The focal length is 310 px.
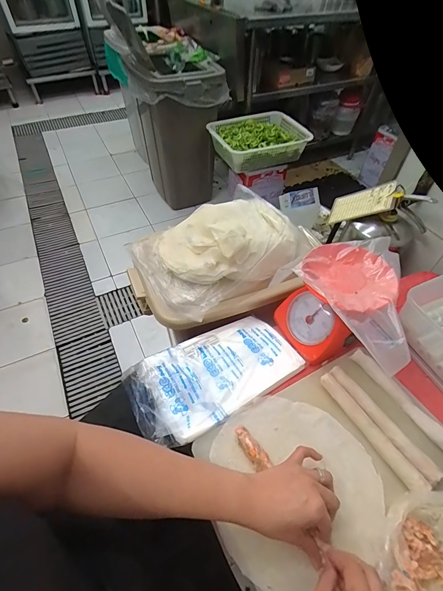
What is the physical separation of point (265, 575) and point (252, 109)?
1954 millimetres

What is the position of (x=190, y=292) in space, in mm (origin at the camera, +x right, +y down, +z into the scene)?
(-67, -6, 678)

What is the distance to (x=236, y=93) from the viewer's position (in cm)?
157.6

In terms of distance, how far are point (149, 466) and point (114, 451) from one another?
0.141 feet

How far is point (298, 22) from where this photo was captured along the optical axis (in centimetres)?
204.3

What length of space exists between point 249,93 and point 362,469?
5.827 feet

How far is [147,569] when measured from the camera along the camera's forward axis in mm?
392

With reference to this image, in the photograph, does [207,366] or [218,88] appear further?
[218,88]

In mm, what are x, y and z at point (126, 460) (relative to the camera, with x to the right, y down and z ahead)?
(-105, 183, 342)

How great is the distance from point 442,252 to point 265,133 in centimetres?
100.9

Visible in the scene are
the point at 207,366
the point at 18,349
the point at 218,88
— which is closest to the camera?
the point at 207,366

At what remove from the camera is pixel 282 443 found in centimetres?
51.0

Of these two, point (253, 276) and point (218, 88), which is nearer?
point (253, 276)

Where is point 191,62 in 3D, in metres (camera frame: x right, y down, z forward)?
(-0.148, -1.168, 1.545)

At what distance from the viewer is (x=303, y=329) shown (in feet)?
2.070

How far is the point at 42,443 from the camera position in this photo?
31.2cm

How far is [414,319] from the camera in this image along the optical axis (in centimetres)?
64.6

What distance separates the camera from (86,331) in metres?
1.355

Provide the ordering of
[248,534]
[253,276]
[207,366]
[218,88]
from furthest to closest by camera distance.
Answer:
[218,88] → [253,276] → [207,366] → [248,534]

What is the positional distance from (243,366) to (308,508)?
0.842 feet

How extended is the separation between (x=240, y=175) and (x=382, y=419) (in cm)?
129.3

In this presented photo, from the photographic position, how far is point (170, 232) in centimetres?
76.6

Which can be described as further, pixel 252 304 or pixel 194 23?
pixel 194 23
